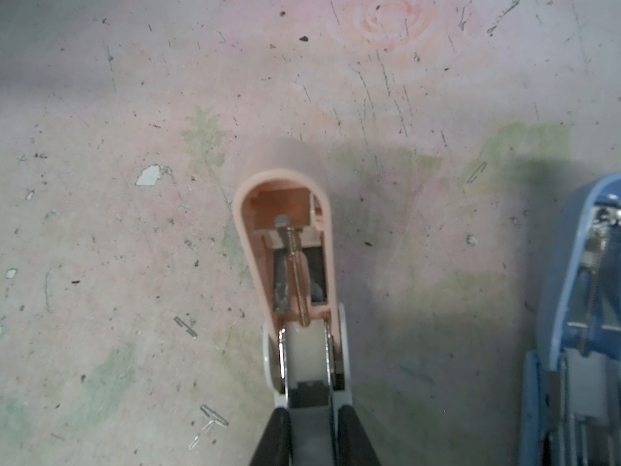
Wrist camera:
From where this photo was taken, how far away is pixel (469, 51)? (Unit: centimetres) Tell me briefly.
The camera is 15.4 cm from pixel (469, 51).
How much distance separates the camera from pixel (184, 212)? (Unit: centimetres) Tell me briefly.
Close to 14.2 cm.
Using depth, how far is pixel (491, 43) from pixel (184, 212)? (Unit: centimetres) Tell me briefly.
Looks like 16.5 cm.
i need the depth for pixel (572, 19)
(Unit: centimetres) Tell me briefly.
Roughly 15.5 cm from the viewpoint.
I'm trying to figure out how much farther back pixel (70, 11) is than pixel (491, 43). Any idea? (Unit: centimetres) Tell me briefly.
Pixel (70, 11) sits 2.9 cm further back.
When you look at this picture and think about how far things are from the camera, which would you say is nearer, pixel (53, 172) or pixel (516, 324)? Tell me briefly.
Pixel (516, 324), it seems.
